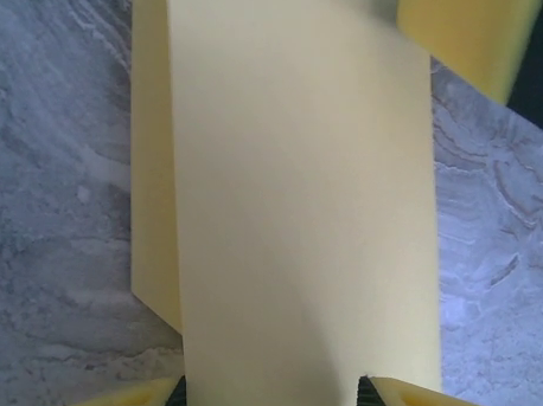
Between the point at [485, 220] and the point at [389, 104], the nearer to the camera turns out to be the point at [389, 104].
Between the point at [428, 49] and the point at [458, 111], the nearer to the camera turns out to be the point at [428, 49].
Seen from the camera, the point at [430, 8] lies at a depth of 105 millimeters.
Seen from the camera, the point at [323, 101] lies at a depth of 113 millimeters.
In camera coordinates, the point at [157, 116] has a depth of 93 millimeters.
